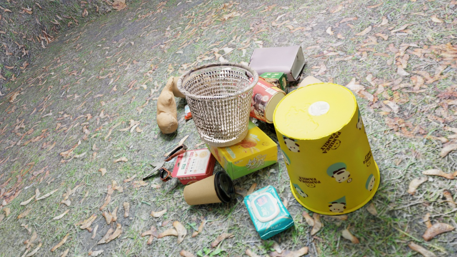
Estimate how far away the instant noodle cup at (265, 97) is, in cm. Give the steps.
Edge pixels: (272, 84), (257, 119)
Real size across the line of sight ≈ 12.0 cm
Size in the image = √((272 − 257)² + (119 − 84)²) = 38 px
Focal length ≈ 330 px
Distance from the camera = focal length × real size / size in the image = 330 × 12.0 / 38 = 104.2 cm
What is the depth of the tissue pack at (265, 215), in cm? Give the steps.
Edge pixels: (257, 190), (279, 233)
Real size across the line of sight ≈ 12.5 cm
Size in the image = √((279 − 257)² + (233 − 190)²) = 48 px
Distance from the camera = focal length × real size / size in the image = 330 × 12.5 / 48 = 85.9 cm
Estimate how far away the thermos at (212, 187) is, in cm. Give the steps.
Edge pixels: (187, 203), (232, 182)
Real size across the line of sight ≈ 14.7 cm
Size in the image = √((232 − 187)² + (203 − 182)²) = 50 px
Distance from the camera = focal length × real size / size in the image = 330 × 14.7 / 50 = 97.0 cm
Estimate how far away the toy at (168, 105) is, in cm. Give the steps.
Edge pixels: (169, 78), (174, 131)
Real size across the line of sight ≈ 21.1 cm
Size in the image = √((174 − 169)² + (131 − 78)²) = 53 px
Distance from the camera = focal length × real size / size in the image = 330 × 21.1 / 53 = 131.4 cm
